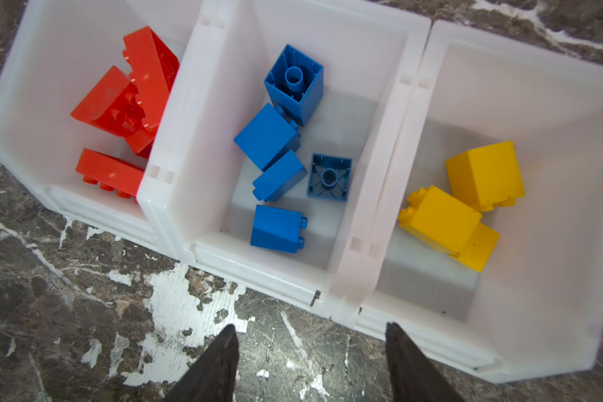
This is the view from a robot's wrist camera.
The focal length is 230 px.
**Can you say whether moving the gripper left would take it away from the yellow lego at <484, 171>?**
Yes.

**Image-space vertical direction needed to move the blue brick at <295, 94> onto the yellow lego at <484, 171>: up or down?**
Down.

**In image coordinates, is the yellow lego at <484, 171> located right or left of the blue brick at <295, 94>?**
Right.

